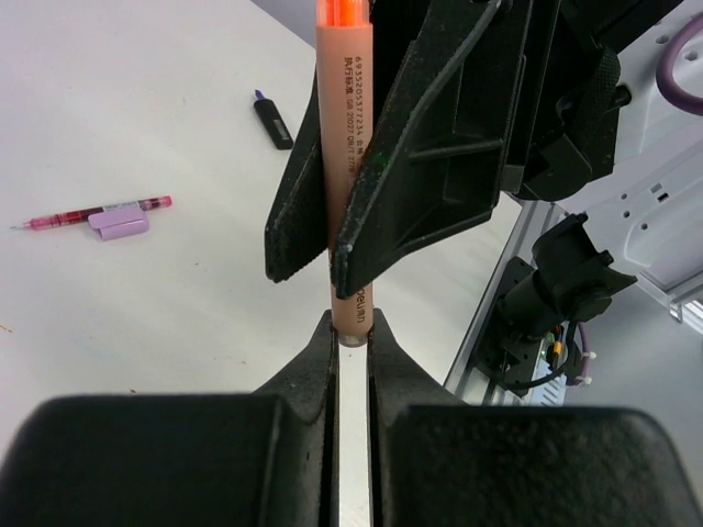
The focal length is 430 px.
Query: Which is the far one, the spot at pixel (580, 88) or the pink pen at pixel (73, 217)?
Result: the pink pen at pixel (73, 217)
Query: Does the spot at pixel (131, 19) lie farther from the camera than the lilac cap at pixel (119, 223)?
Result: yes
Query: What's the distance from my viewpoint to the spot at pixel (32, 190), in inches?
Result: 14.2 inches
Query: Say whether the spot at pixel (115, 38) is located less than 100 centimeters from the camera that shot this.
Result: yes
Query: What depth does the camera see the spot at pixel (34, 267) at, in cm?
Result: 32.6 centimeters
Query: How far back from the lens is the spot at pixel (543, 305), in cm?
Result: 45.2 centimeters
